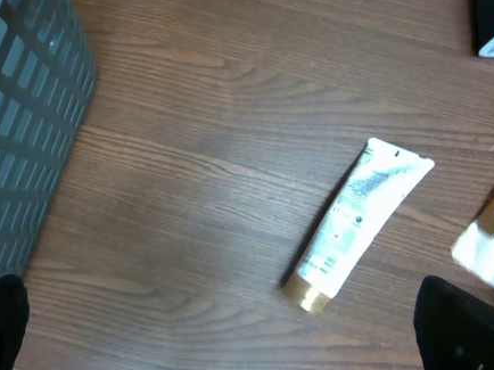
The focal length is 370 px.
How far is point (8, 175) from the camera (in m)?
0.29
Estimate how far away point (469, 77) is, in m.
0.47
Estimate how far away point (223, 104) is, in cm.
45.4
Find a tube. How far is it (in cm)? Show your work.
Location: (390, 169)
Opposite edges: (291, 297), (403, 149)
Apparent size = √((403 - 291)² + (297 - 149)²) = 186 px
Real size ≈ 21.0 cm
Distance = focal length · real size / apparent size = 370 · 21.0 / 186 = 41.8 cm
